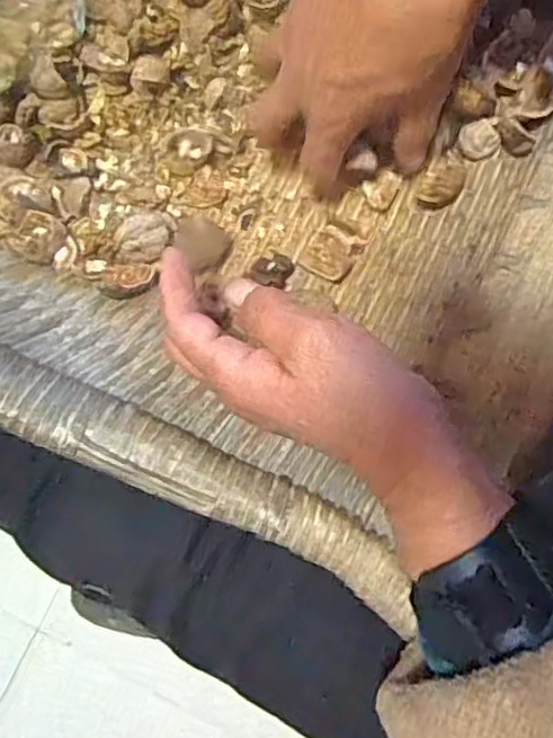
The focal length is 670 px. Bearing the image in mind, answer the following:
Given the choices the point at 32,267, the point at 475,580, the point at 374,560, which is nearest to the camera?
the point at 475,580

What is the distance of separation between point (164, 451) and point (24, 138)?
0.25 meters

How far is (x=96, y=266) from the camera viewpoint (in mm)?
377

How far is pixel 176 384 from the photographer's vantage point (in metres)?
0.34

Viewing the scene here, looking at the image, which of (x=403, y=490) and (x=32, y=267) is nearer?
(x=403, y=490)

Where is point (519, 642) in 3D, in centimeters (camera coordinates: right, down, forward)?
(8.2, 9.0, 23.9)

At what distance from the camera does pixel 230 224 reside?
15.02 inches

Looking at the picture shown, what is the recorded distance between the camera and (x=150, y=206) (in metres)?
0.39

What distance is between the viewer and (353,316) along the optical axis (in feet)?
1.12

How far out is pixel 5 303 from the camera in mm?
358

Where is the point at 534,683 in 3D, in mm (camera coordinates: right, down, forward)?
(82, 98, 227)

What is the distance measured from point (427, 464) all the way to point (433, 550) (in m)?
0.03

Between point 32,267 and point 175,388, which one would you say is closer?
point 175,388

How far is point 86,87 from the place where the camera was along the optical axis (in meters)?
0.42

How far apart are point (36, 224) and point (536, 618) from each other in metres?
0.31

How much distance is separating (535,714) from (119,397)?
0.20 metres

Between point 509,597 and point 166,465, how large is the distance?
0.478ft

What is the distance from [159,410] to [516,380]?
6.45 inches

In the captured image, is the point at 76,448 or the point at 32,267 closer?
the point at 76,448

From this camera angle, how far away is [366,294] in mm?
343

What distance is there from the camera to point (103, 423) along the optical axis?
11.95 inches

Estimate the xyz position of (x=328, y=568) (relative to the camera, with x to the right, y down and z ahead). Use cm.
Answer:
(2.2, 8.4, 30.3)

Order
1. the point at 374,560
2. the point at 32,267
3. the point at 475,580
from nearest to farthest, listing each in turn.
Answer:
the point at 475,580 → the point at 374,560 → the point at 32,267
